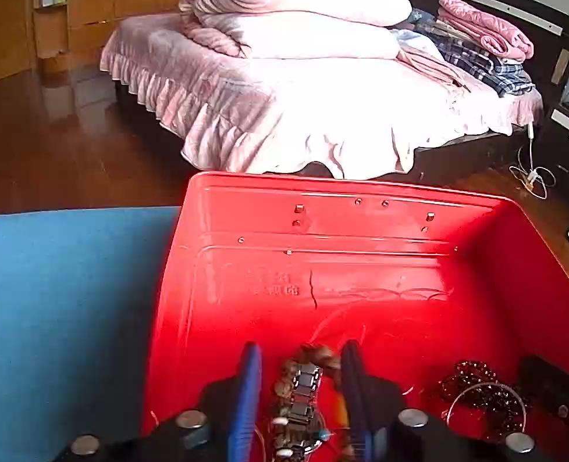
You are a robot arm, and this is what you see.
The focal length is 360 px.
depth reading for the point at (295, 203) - 24.2 cm
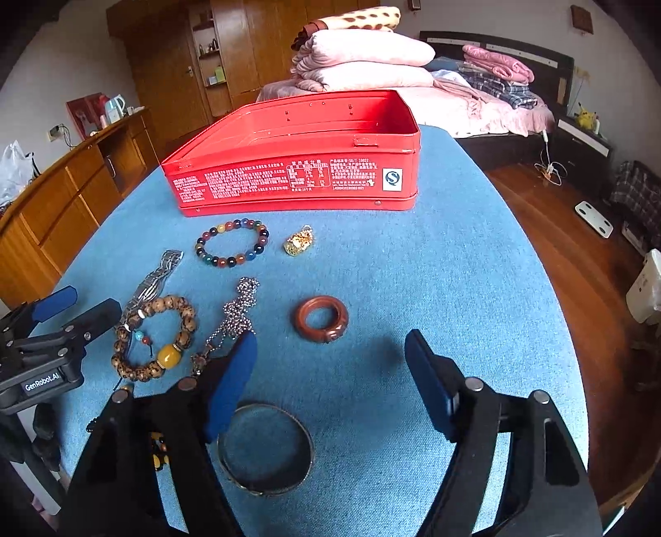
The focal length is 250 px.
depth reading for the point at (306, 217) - 21.1 cm
